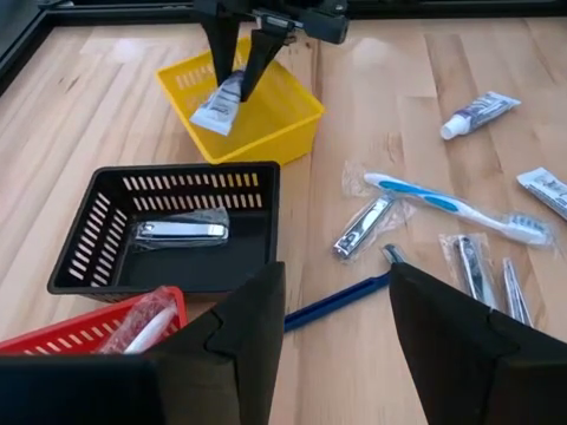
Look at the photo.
Prompt: Told to pick the object farther left in the photo, which should the robot choose: the blue-handled razor at (337, 300) or the blue toothbrush at (457, 207)?
A: the blue toothbrush
B: the blue-handled razor
Response: B: the blue-handled razor

Prompt: Between the blue toothbrush at (457, 207) and the image centre, which has the larger pixel x-coordinate, the centre or the object?
A: the centre
B: the object
Response: B: the object

